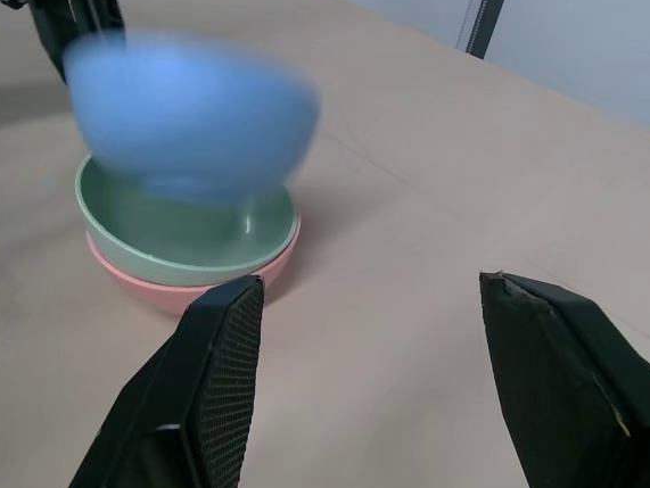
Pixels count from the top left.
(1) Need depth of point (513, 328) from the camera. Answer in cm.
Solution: Along the camera's viewing axis, point (513, 328) is 8.2 cm out.
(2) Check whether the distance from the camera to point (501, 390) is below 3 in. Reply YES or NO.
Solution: NO
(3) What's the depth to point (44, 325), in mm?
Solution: From where the picture was taken, point (44, 325) is about 279 mm away.
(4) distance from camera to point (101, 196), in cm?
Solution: The estimated depth of point (101, 196) from the camera is 27.1 cm.
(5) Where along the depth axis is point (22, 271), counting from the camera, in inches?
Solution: Measured from the camera, point (22, 271) is 12.0 in away.
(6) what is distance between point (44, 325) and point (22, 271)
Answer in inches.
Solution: As the crow flies, point (44, 325) to point (22, 271) is 2.0 in.
